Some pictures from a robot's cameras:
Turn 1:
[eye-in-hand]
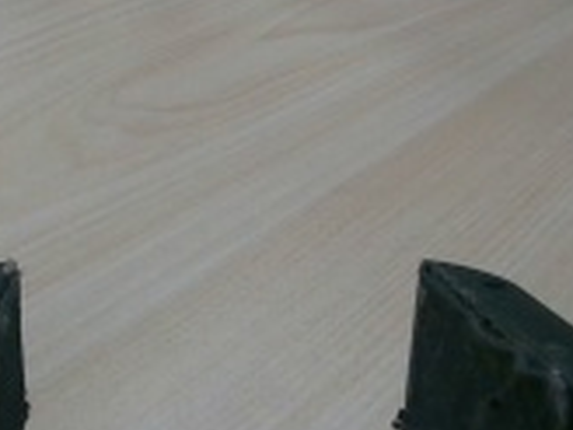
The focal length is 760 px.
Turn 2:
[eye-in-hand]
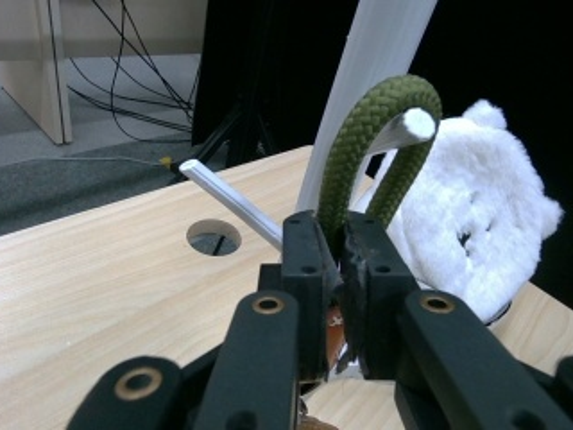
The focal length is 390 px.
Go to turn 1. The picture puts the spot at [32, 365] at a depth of 15.6 centimeters.
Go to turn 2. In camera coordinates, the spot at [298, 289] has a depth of 7.8 centimeters.
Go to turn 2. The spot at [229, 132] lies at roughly 147.3 centimeters from the camera.
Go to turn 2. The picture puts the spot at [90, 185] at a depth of 142.2 centimeters.
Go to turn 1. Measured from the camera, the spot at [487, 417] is 8.7 centimeters away.
